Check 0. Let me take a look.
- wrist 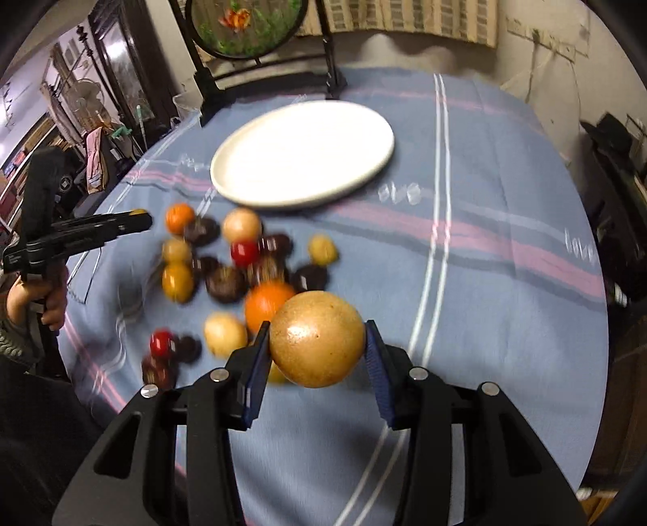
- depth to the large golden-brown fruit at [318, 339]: 3.9 in
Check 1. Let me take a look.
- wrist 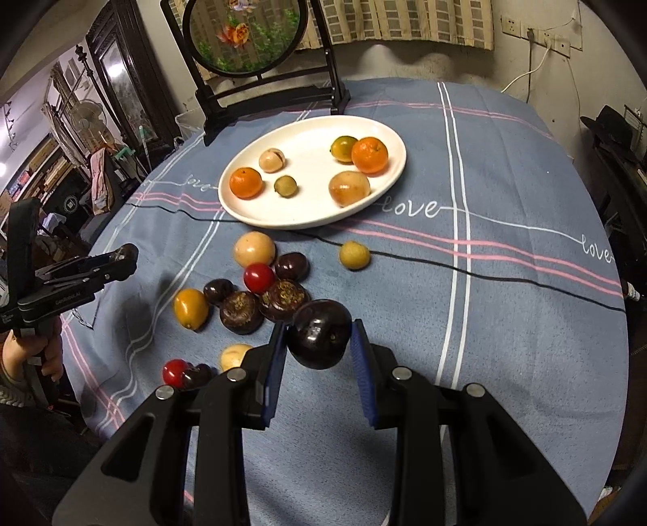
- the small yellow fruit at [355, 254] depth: 8.7 in
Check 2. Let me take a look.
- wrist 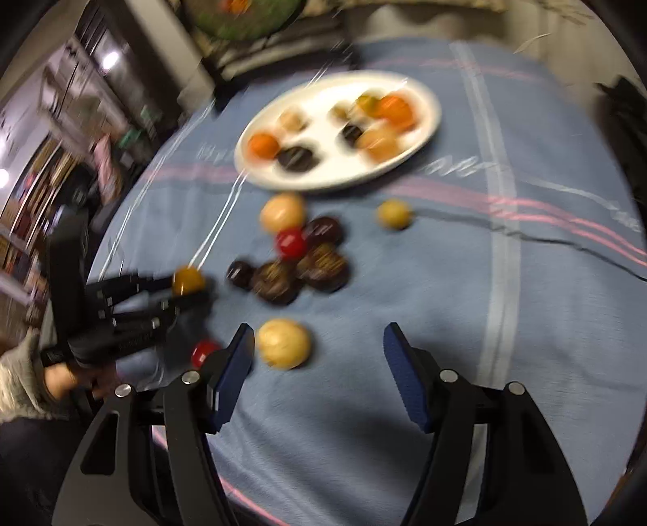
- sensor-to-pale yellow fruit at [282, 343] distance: 6.5 in
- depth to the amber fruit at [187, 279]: 8.7 in
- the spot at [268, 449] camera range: 6.0 in
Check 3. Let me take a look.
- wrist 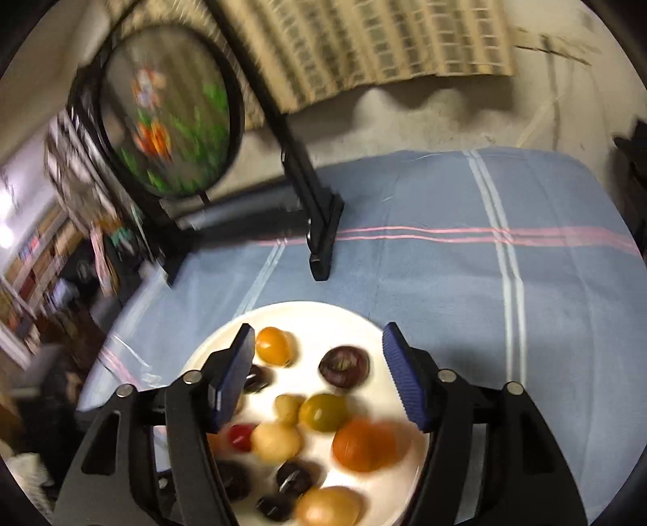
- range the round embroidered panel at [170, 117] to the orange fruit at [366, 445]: 16.1 in
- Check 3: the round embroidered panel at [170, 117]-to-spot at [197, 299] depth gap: 4.8 in
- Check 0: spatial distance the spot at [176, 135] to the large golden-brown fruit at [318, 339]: 26.5 in
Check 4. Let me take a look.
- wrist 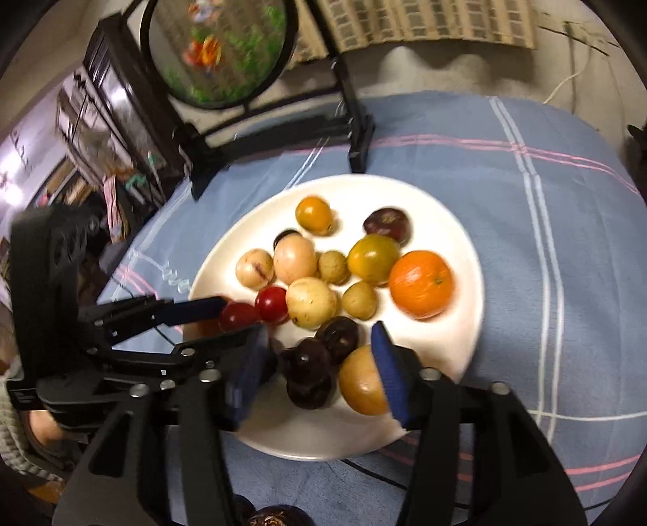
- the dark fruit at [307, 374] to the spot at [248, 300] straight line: 4.6 in
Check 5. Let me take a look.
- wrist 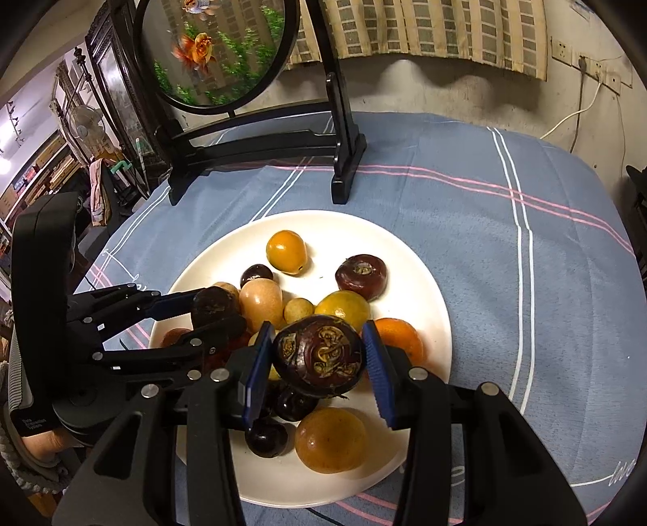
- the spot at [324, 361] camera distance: 4.0 in
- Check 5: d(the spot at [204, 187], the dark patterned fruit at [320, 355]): 16.2 in
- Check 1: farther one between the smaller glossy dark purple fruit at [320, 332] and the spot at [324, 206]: The spot at [324, 206]
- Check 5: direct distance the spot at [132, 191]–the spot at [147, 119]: 64.6 in
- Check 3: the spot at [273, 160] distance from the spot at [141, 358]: 38.5 in
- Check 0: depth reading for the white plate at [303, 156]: 13.1 in
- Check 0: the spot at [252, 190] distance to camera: 12.2 in
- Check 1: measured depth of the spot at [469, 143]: 11.3 in
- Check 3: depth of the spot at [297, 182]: 11.1 in
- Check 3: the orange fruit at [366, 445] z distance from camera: 5.0 in
